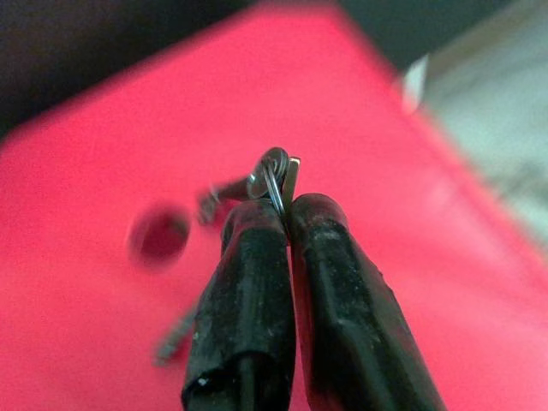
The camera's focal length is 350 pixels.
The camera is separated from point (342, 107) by 15.8 centimetres.
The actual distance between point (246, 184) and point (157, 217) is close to 5.5 centimetres.
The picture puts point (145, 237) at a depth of 15.4 centimetres.
